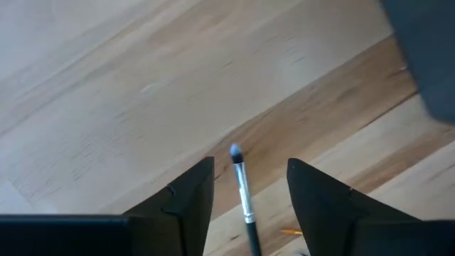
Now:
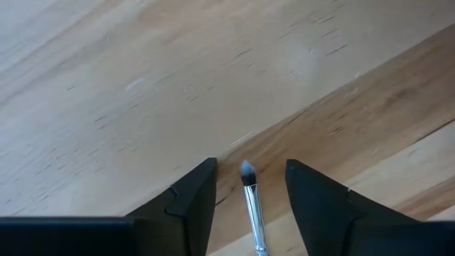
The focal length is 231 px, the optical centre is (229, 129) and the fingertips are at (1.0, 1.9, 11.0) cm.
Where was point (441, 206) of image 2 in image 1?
[386, 177]
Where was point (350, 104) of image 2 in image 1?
[310, 100]
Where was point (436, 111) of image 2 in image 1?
[374, 104]
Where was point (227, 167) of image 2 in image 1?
[220, 150]
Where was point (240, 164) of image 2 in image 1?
[230, 147]
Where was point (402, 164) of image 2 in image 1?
[354, 145]
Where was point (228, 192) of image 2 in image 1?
[222, 170]
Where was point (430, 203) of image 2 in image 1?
[378, 175]
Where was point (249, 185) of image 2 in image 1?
[238, 163]
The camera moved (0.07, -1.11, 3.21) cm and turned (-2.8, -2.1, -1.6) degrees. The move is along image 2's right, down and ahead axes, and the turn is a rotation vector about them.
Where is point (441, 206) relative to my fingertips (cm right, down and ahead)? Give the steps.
Same point in image 1: (386, 177)
Lens distortion: small
Without the rotation = (386, 177) rotated by (2.8, 2.1, 1.6) degrees = (396, 171)
Disparity in x = 396 - 441 = -45 px
Pixels from centre = 396 - 229 = 167 px
Depth = (focal length × move right - pixels from centre × move ahead) / disparity = (231 × 0.07 - 167 × 3.21) / (-45) = (16.17 - 536.07) / (-45) = -519.9 / (-45) = 11.6 cm
Right of the camera ≈ 10.8 cm
Down from the camera ≈ 3.9 cm
Offset = (right, down, depth) - fingertips = (10.8, 3.9, 11.6) - (1.0, 1.9, 11.0) = (9.8, 2.0, 0.6) cm
Between the fingers? no
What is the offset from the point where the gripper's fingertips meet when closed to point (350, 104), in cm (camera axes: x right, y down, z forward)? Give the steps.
Same point in image 1: (310, 100)
Lens distortion: small
Without the rotation = (310, 100) rotated by (2.8, 2.1, 1.6) degrees = (321, 90)
Disparity in x = 321 - 350 = -29 px
Pixels from centre = 321 - 229 = 92 px
Depth = (focal length × move right - pixels from centre × move ahead) / disparity = (231 × 0.07 - 92 × 3.21) / (-29) = (16.17 - 295.32) / (-29) = -279.15 / (-29) = 9.6 cm
Right of the camera = (x - centre x) × depth / focal length = (350 - 229) × 9.6 / 231 = 5.0 cm
Down from the camera = (y - centre y) × depth / focal length = (104 - 129) × 9.6 / 231 = -1.0 cm
Offset = (right, down, depth) - fingertips = (5.0, -1.0, 9.6) - (1.0, 1.9, 11.0) = (4.0, -2.9, -1.4) cm
Between the fingers? no
